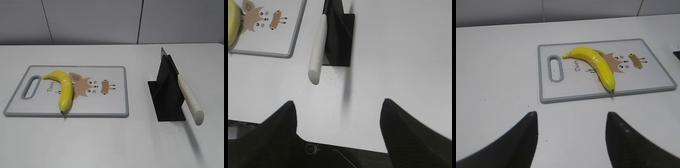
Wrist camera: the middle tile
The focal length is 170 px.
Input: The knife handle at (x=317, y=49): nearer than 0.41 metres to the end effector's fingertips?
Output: Yes.
